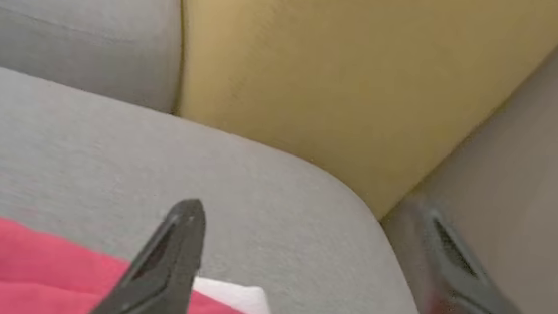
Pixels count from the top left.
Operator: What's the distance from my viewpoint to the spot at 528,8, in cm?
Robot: I'd estimate 44.1 centimetres.
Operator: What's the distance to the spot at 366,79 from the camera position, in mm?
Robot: Roughly 466 millimetres from the viewpoint.
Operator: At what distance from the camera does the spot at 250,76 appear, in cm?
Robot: 45.9 centimetres, roughly.
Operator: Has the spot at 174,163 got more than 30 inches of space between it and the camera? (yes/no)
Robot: No.
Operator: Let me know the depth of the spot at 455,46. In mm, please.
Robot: The spot at 455,46 sits about 456 millimetres away.
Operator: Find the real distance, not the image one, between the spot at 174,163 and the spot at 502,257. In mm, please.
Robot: Somewhere around 353 millimetres.
